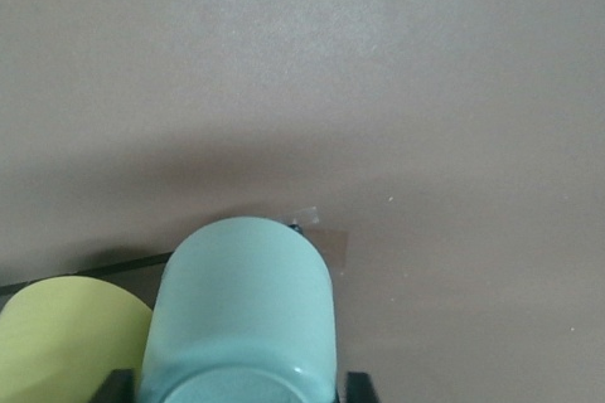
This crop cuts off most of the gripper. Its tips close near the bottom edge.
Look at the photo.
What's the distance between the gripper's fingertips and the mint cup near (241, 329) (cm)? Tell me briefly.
Looks like 4.0 centimetres.
